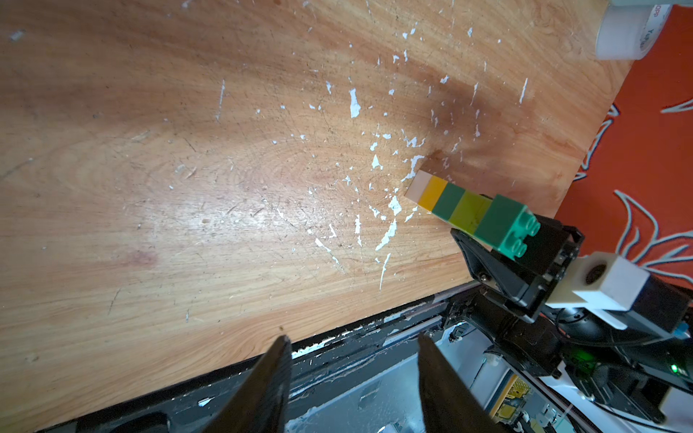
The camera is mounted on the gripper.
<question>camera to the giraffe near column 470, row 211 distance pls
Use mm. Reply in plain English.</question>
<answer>Somewhere near 210 mm.</answer>
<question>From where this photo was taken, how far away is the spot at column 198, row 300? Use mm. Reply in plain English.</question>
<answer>Its depth is about 183 mm.</answer>
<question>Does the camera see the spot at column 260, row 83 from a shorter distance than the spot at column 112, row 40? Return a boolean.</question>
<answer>false</answer>
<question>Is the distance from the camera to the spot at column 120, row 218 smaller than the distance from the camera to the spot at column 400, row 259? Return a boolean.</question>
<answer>true</answer>
